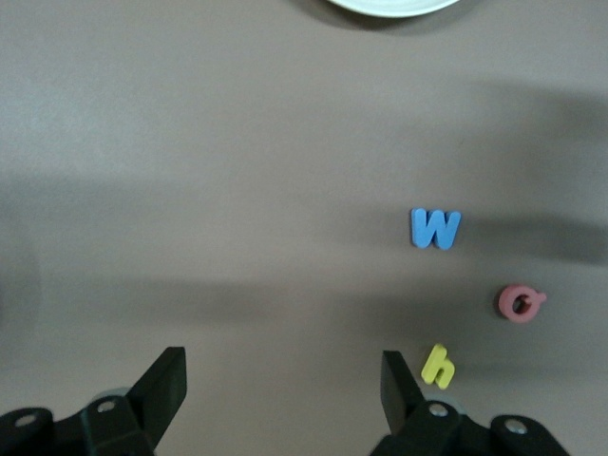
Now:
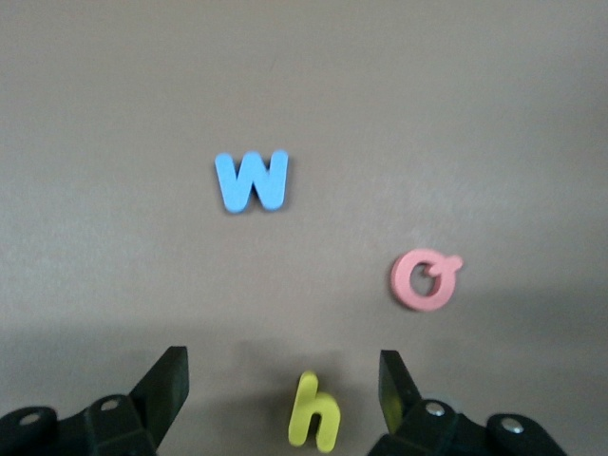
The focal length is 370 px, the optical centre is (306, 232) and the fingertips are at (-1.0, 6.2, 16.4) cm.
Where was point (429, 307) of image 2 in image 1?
[519, 321]
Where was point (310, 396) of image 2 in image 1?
[440, 358]
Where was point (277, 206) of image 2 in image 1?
[447, 248]
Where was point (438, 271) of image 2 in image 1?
[530, 300]
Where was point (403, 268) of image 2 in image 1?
[511, 296]
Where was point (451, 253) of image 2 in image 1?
[542, 291]
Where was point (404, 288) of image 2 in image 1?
[507, 307]
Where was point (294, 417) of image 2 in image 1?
[425, 368]
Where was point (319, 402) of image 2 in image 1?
[444, 362]
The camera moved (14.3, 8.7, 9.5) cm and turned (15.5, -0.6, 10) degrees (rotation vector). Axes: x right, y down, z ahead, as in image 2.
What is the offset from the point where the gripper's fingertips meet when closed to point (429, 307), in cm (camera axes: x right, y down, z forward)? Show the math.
In image 1: (519, 321)
Lens distortion: small
Without the rotation = (519, 321) rotated by (-15.5, 0.6, -10) degrees = (568, 393)
Disparity in x = 568 - 429 = 139 px
Pixels from centre = 568 - 306 = 262 px
Depth = (focal length * move right - pixels from centre * move ahead) / disparity = (370 * 14.3 - 262 * 9.5) / 139 = (5291 - 2489) / 139 = 2802 / 139 = 20.2 cm
Right of the camera = (x - centre x) * depth / focal length = (429 - 306) * 20.2 / 370 = 6.7 cm
Down from the camera = (y - centre y) * depth / focal length = (307 - 232) * 20.2 / 370 = 4.1 cm
From the fingertips = (right, down, depth) - fingertips = (6.7, 4.1, 20.2) - (-1.0, 6.2, 16.4) = (7.7, -2.1, 3.8) cm
Between the fingers? no
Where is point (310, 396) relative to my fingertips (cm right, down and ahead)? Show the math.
In image 1: (440, 358)
Lens distortion: small
Without the rotation = (440, 358) rotated by (-15.5, 0.6, -10) degrees = (495, 454)
Disparity in x = 495 - 310 = 185 px
Pixels from centre = 495 - 306 = 189 px
Depth = (focal length * move right - pixels from centre * move ahead) / disparity = (370 * 14.3 - 189 * 9.5) / 185 = (5291 - 1795.5) / 185 = 3495.5 / 185 = 18.9 cm
Right of the camera = (x - centre x) * depth / focal length = (310 - 306) * 18.9 / 370 = 0.2 cm
Down from the camera = (y - centre y) * depth / focal length = (396 - 232) * 18.9 / 370 = 8.4 cm
From the fingertips = (right, down, depth) - fingertips = (0.2, 8.4, 18.9) - (-1.0, 6.2, 16.4) = (1.2, 2.2, 2.5) cm
Between the fingers? no
